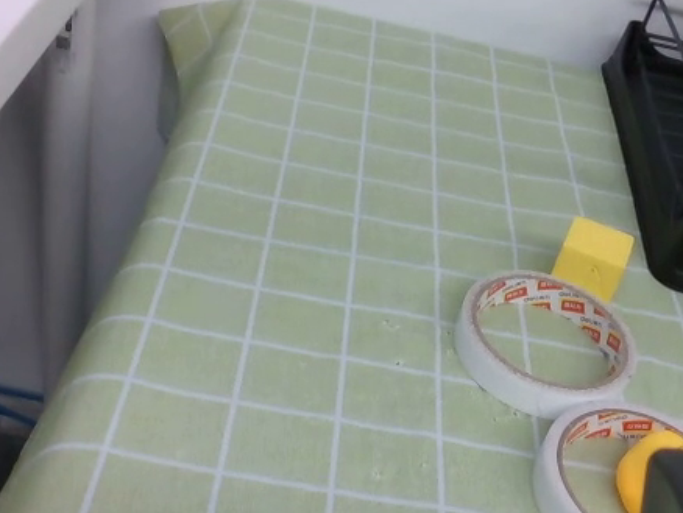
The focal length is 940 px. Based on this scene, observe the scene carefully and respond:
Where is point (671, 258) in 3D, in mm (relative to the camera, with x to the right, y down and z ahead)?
(196, 1, 560)

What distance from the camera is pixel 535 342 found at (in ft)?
1.652

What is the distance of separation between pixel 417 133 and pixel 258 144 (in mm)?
117

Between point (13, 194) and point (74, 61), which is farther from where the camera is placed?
point (13, 194)

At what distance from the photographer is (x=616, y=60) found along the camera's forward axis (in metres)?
0.769

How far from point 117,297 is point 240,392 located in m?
0.087

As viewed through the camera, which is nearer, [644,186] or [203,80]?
[644,186]

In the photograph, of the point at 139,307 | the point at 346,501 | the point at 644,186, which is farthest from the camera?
the point at 644,186

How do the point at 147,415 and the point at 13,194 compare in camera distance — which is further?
the point at 13,194

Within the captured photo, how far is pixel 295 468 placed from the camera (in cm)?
40.7

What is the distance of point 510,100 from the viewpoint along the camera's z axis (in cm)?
71.8

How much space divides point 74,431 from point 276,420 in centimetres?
8.8

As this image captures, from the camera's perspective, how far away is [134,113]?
852 mm

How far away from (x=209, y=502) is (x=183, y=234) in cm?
17.7

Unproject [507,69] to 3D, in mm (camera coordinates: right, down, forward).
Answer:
(133, -150, 758)

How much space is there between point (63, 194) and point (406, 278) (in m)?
0.435

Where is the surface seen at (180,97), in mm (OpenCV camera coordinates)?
(-137, -135, 808)

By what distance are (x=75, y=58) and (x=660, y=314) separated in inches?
19.26

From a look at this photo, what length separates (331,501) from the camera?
1.305ft

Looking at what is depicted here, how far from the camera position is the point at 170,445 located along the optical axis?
0.405m

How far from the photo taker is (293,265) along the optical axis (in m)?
0.514

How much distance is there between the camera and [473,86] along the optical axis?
0.725 metres

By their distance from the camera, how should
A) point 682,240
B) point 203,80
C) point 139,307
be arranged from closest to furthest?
point 139,307 → point 682,240 → point 203,80
